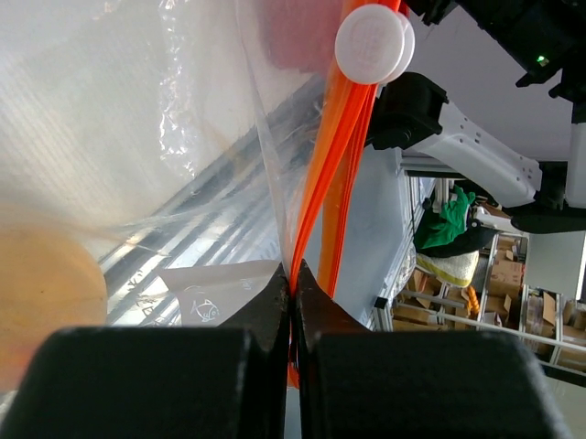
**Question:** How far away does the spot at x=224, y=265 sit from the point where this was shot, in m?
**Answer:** 0.377 meters.

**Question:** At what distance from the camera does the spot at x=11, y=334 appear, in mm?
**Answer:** 212 millimeters.

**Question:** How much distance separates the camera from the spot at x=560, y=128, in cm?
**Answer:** 67.6 centimeters.

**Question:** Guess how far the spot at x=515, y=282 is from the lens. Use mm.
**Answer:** 4003 millimeters.

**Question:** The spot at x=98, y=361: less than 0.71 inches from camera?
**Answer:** Nope.

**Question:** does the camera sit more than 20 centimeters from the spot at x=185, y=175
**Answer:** Yep.

